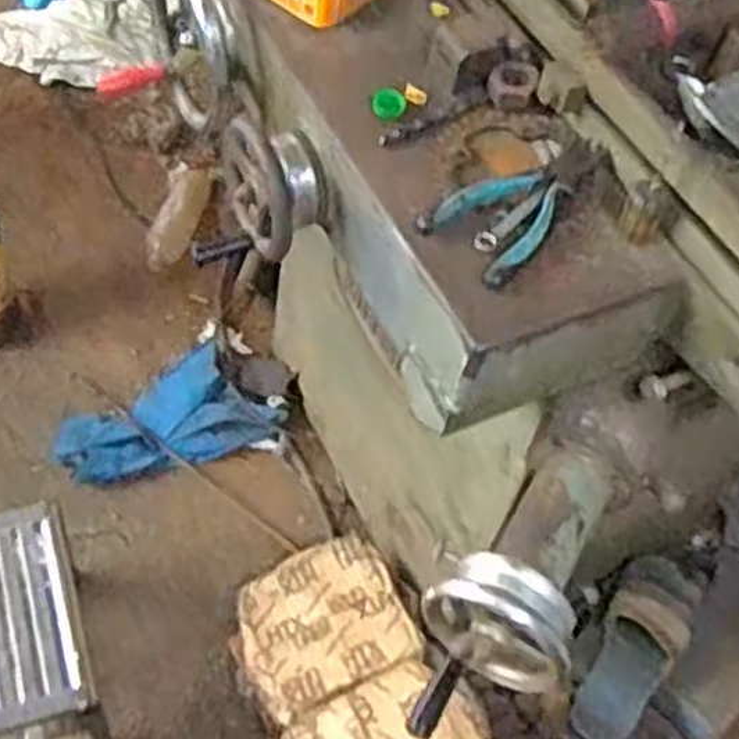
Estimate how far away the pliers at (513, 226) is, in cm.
91.7
